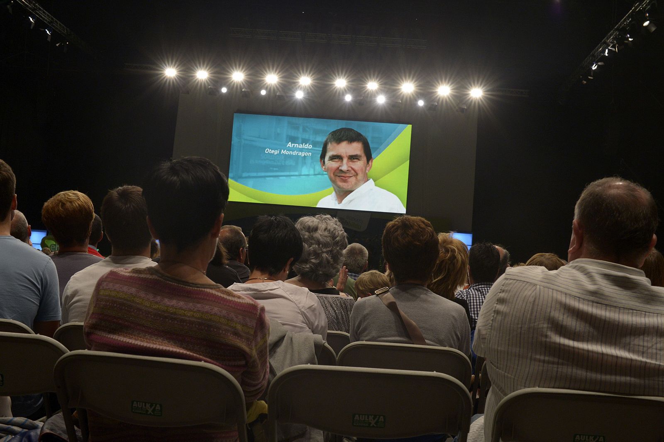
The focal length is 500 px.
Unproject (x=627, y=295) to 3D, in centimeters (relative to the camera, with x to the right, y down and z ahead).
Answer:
(75, 19, 126)

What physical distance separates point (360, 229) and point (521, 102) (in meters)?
3.90

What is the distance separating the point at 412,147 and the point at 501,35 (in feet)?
7.50

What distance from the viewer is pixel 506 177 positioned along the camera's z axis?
30.8 feet

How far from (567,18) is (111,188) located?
321 inches

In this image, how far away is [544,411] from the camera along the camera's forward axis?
1185mm

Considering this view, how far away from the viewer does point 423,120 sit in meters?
8.95

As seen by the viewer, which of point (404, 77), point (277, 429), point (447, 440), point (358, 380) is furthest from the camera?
point (404, 77)

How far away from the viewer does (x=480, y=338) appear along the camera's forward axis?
4.66ft

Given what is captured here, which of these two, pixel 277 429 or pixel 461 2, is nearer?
pixel 277 429

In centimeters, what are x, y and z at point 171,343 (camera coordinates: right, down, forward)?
(-36, 28, 112)

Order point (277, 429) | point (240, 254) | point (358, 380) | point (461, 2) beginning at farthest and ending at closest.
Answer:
point (461, 2), point (240, 254), point (277, 429), point (358, 380)

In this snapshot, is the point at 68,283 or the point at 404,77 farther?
the point at 404,77

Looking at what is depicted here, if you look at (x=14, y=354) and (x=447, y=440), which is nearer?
(x=14, y=354)

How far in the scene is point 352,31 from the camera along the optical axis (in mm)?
7938

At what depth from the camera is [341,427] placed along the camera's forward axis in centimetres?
129

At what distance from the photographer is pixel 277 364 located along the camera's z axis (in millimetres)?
1441

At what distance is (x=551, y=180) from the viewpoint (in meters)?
9.30

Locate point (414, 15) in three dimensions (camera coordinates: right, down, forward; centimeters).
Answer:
(124, -308, 745)

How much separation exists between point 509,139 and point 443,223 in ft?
7.28

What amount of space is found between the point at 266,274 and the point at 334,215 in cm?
663

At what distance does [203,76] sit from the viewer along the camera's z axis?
28.7 ft

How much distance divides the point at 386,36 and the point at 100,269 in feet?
22.8
